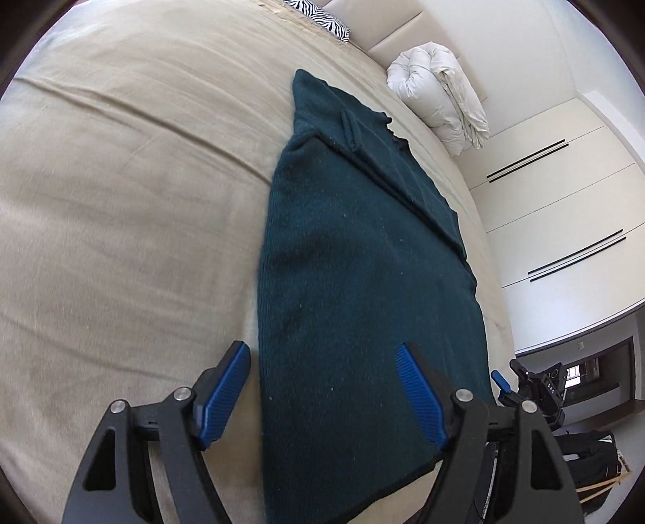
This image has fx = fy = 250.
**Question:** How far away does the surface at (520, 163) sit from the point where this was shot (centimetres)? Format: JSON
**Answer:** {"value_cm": 154.8}

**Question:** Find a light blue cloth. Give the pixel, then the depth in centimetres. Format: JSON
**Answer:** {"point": null, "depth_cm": null}

